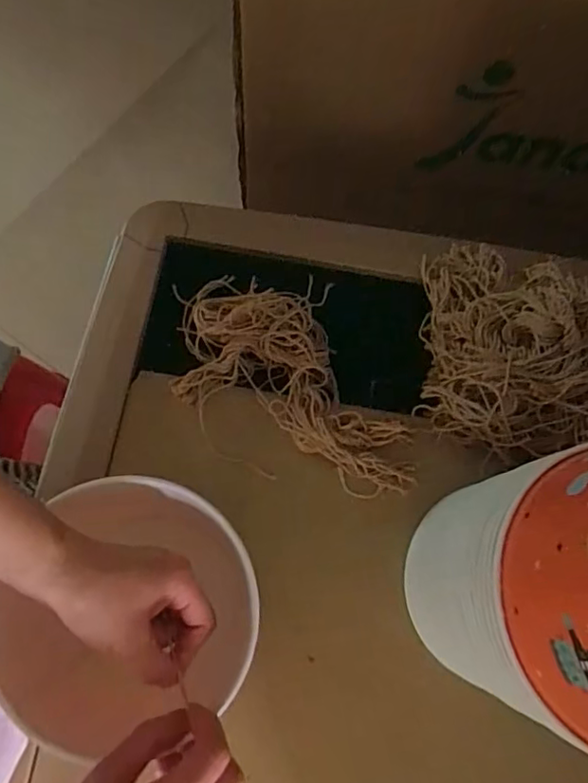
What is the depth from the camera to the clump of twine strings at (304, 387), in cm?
52.5
